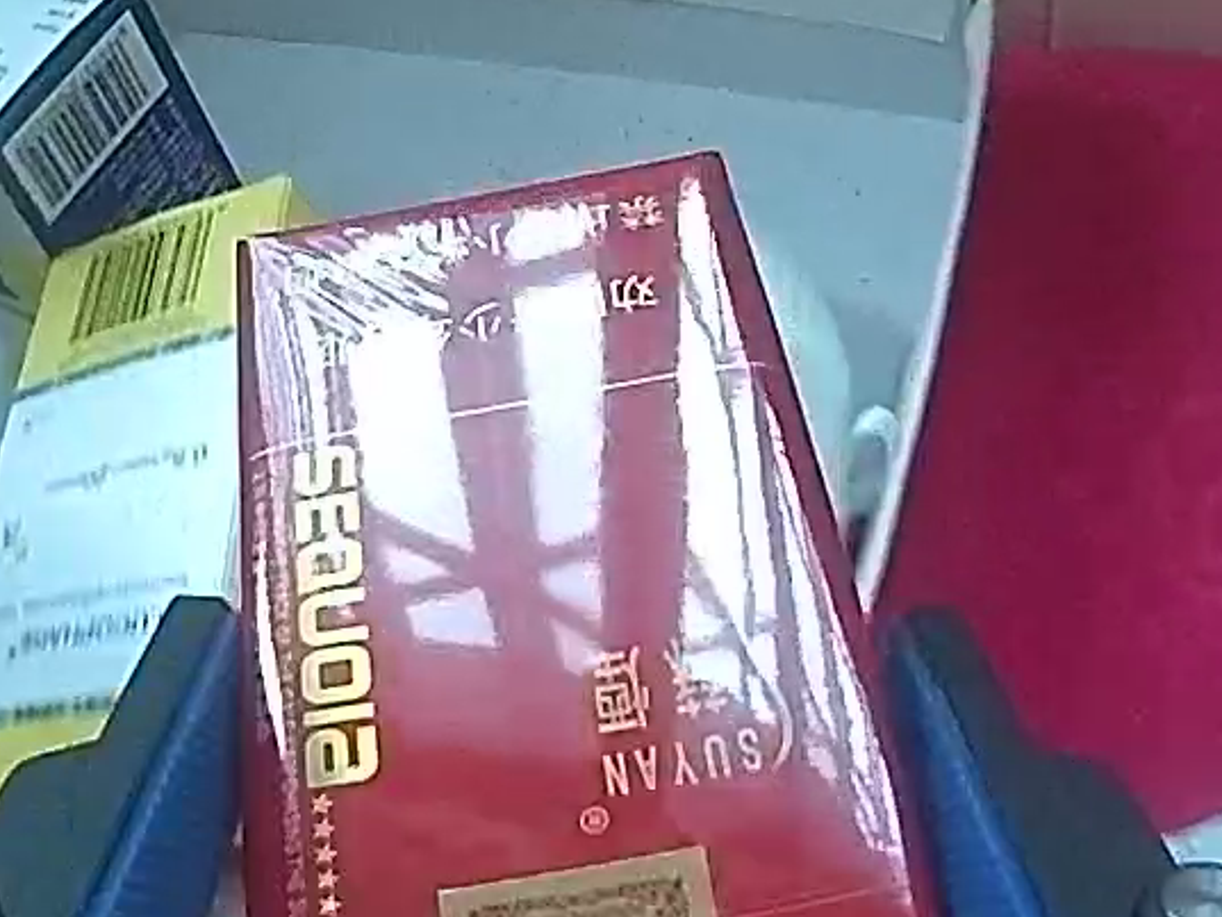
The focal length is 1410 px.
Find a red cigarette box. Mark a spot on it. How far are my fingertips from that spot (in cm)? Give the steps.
Where the fingertips would meet: pixel (578, 651), depth: about 12.9 cm
Red cigarette box: pixel (563, 761), depth: about 10.1 cm
Forward = object depth - fingertip depth = 10.1 - 12.9 = -2.8 cm
Right of the fingertips: about -0.1 cm
Down from the fingertips: about 0.1 cm
Distance = sqrt(forward^2 + right^2 + down^2) = sqrt((-2.8)^2 + (-0.1)^2 + 0.1^2) = 2.8 cm
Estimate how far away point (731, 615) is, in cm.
10.8
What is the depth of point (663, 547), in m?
0.11
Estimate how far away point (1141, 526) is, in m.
0.24
